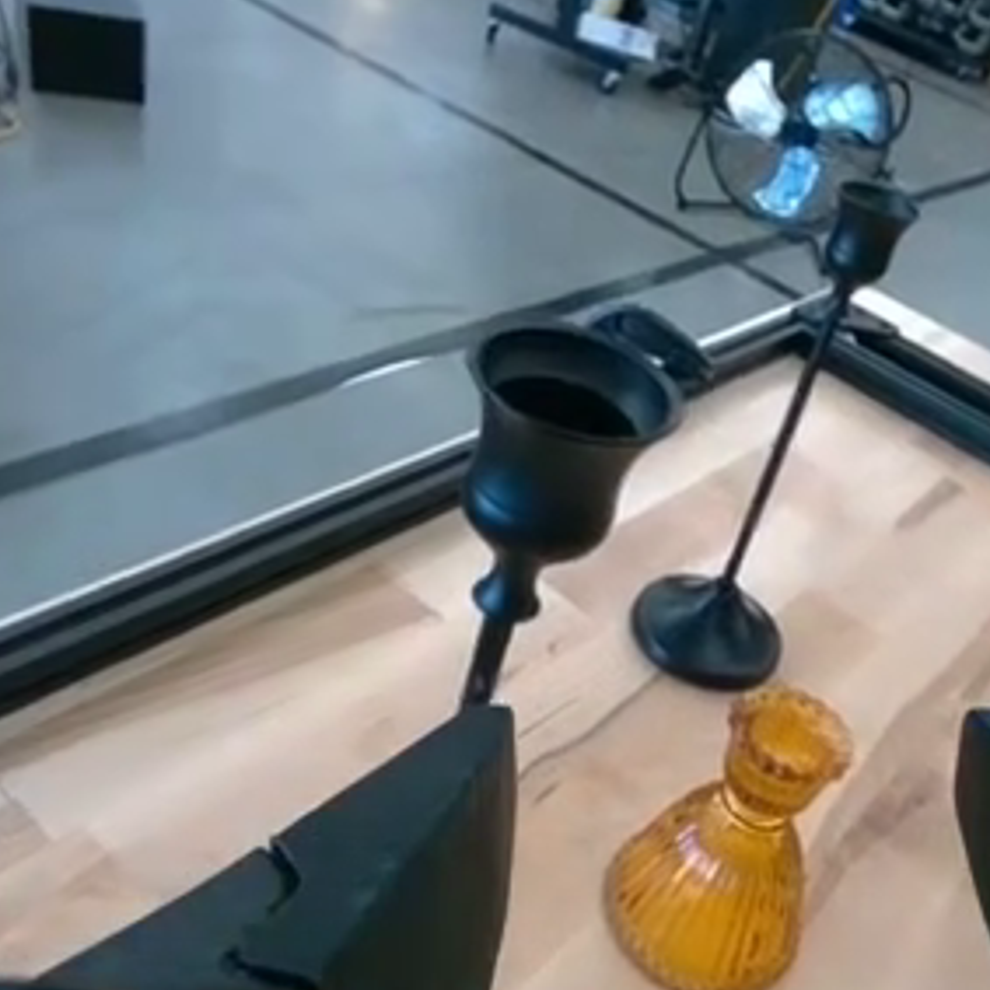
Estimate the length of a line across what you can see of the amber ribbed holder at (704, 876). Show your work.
True size ≈ 10.1 cm
Edges: (652, 974), (846, 730)
Size in the image = √((846 − 652)² + (974 − 730)²) = 312 px
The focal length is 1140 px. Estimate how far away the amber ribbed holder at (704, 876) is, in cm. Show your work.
Distance from the camera = focal length × true size / size in the image = 1140 × 10.1 / 312 = 36.9 cm
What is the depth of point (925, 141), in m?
4.308
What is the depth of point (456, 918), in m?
0.084
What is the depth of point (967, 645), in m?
0.559
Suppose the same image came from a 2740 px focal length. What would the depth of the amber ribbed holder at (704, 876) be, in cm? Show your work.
Distance from the camera = focal length × true size / size in the image = 2740 × 10.1 / 312 = 88.7 cm
